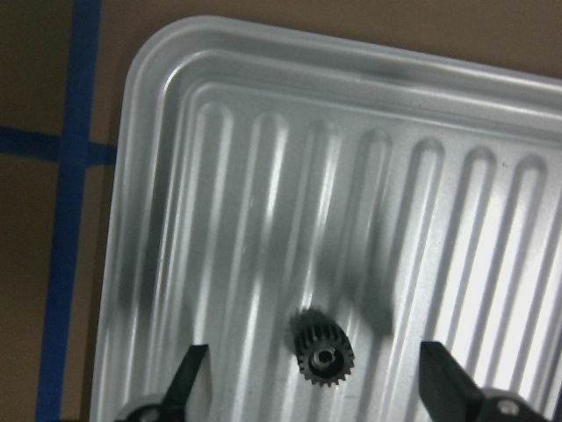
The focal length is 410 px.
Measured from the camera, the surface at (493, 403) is 106 millimeters away.
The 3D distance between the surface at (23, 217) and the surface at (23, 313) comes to 38 millimeters.
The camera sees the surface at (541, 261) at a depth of 161 millimeters.
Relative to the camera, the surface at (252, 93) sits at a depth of 148 millimeters.
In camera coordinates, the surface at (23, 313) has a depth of 159 millimeters.
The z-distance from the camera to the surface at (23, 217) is 153 millimeters.
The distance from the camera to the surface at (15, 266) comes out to 156 millimeters.
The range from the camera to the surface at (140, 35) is 145 millimeters.
